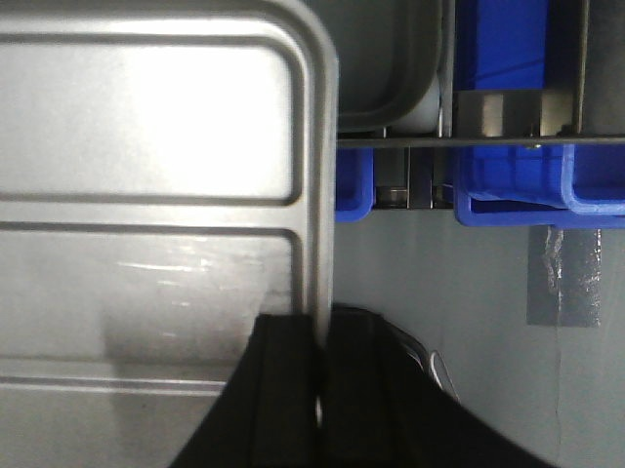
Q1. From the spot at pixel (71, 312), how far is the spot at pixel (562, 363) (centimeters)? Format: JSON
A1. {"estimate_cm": 113.8}

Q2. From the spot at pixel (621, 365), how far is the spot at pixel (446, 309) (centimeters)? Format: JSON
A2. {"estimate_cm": 42.5}

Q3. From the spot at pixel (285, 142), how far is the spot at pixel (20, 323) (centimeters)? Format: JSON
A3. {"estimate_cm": 8.4}

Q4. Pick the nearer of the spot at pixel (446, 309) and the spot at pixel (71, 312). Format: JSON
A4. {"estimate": "spot at pixel (71, 312)"}

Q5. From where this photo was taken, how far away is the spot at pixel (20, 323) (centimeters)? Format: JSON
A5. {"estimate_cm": 12.7}

